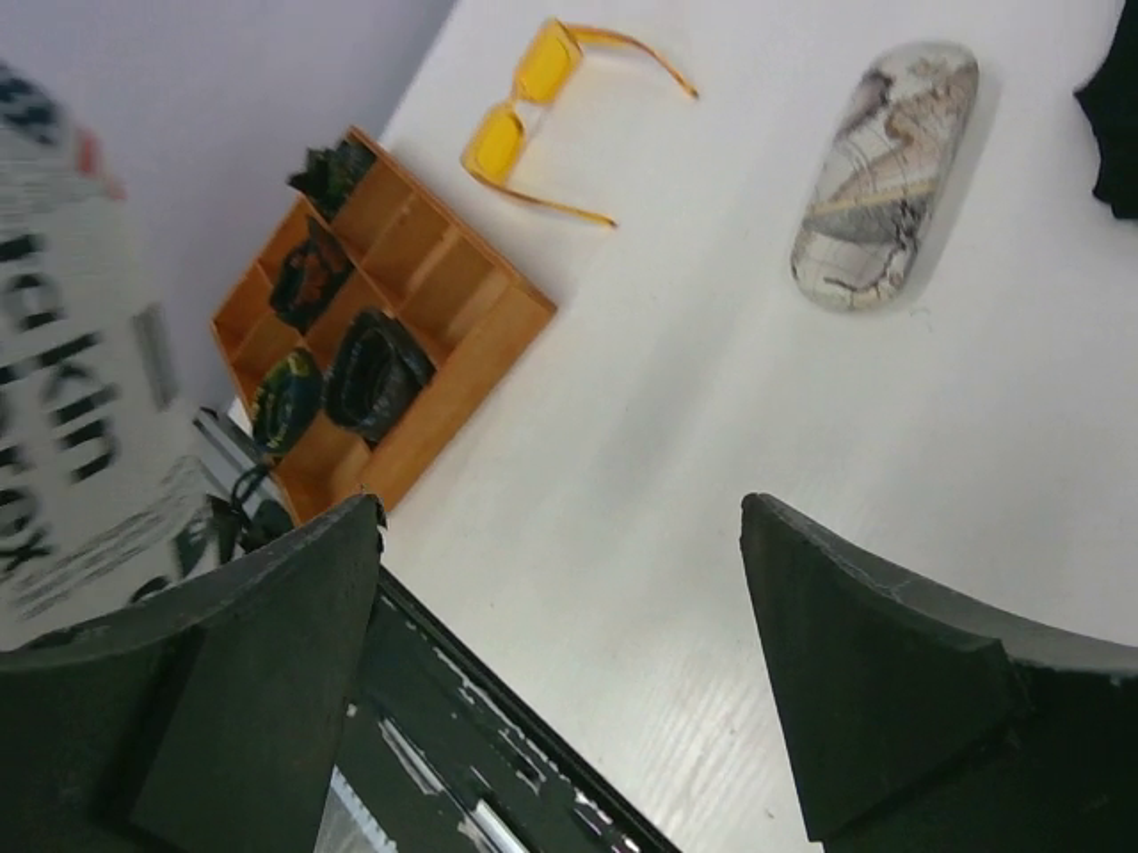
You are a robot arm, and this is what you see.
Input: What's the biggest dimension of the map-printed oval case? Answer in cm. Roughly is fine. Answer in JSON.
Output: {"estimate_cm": 16}
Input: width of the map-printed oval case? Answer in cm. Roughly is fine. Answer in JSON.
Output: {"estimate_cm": 6}
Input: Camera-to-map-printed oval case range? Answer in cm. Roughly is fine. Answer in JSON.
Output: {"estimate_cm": 37}
